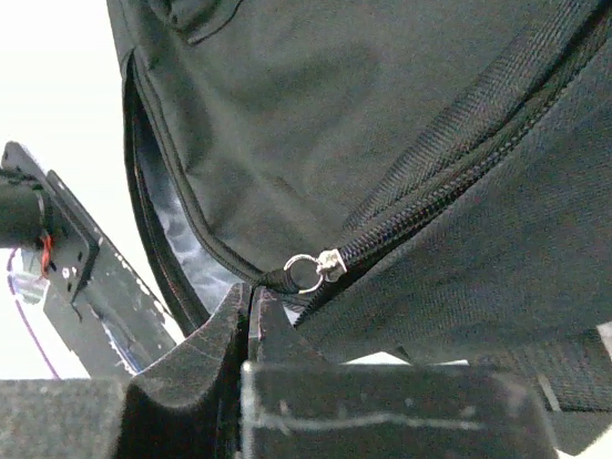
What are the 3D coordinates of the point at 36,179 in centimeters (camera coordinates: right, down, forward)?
(-27.1, -5.1, 46.4)

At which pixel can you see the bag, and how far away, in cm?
(417,108), 19.2 cm

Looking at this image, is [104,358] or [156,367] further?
[104,358]

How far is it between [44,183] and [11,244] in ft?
0.225

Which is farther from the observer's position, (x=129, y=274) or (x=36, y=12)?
(x=36, y=12)

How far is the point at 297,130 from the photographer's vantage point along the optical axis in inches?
9.04

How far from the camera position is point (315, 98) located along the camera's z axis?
0.221m

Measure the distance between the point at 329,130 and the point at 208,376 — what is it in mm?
159

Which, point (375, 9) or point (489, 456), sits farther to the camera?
point (375, 9)

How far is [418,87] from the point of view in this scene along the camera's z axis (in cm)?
19.0

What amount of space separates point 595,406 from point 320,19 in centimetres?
19.9

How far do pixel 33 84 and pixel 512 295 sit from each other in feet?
1.645

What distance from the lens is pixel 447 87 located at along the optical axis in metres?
0.184

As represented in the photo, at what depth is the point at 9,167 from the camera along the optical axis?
48.8cm

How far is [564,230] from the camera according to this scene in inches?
7.02

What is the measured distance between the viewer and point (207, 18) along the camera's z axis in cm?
25.0

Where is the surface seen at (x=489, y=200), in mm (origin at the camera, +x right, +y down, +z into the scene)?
(62, -10, 168)

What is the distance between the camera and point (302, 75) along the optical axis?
0.222m
